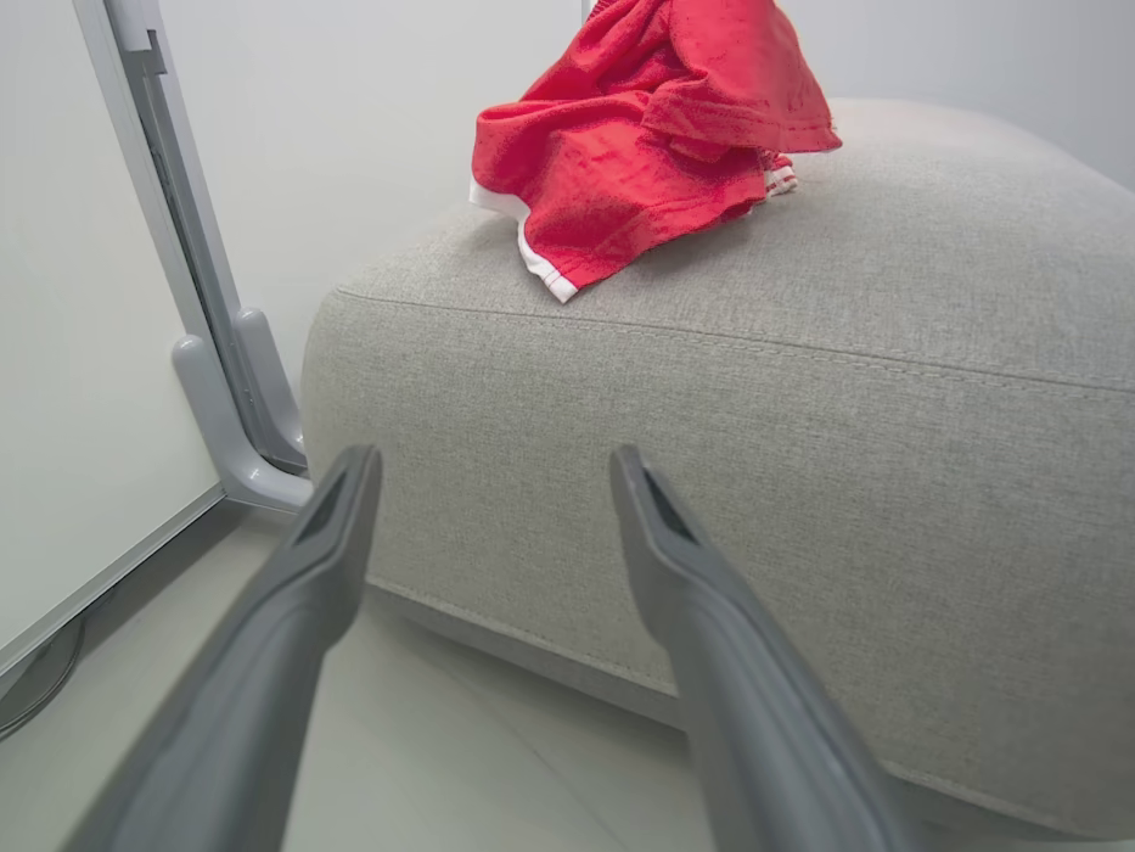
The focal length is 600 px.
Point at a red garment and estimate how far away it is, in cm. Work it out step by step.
Position in the image: (635, 150)
Endpoints: (477, 202), (797, 46)
Size in pixels = √((797 − 477)² + (202 − 46)²) = 356 px
Actual size ≈ 18.2 cm
Depth = focal length × actual size / size in pixels = 600 × 18.2 / 356 = 30.7 cm
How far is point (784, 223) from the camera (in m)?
0.321
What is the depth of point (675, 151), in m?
0.294
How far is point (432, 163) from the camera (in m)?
0.910
